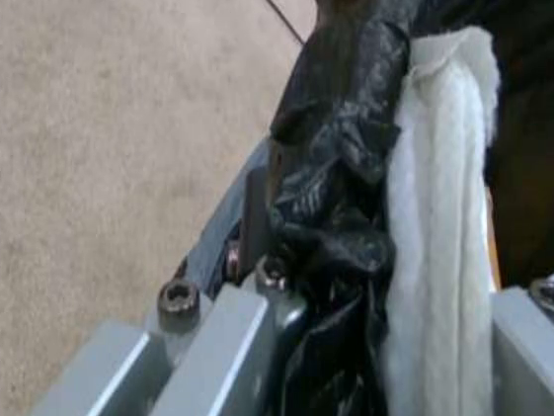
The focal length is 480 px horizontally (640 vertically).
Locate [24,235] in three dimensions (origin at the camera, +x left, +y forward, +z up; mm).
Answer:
(286, 551, -23)

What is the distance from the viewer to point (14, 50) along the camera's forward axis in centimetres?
65.3

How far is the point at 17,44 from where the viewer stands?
2.163 ft

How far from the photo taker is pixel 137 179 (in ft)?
2.204

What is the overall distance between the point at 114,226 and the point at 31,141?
0.431 feet

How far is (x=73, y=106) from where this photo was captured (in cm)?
66.5

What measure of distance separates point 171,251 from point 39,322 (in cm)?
17.7

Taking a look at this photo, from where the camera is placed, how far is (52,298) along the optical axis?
53.8cm

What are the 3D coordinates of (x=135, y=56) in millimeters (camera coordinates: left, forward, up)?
(229, 778, 186)

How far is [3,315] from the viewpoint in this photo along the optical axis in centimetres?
50.3

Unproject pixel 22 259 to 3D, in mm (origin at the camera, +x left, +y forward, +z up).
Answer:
(280, 537, -42)

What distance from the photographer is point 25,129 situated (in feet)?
1.997

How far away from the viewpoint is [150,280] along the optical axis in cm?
61.1

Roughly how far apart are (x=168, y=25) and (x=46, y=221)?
0.396 metres

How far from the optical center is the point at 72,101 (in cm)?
67.0
